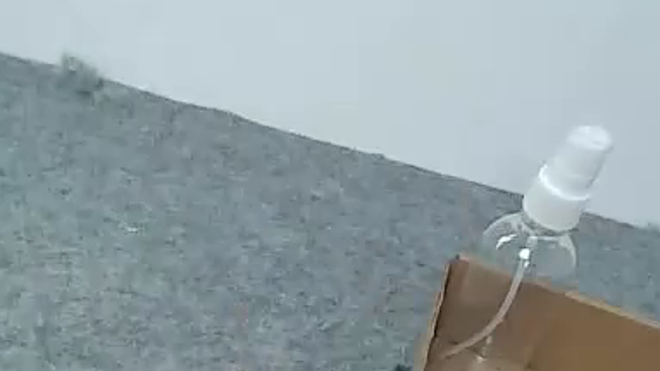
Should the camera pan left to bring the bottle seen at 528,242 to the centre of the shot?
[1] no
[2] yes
1
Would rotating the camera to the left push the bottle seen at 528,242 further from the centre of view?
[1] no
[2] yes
2
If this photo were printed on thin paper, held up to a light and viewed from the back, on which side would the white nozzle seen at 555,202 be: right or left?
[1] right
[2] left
2
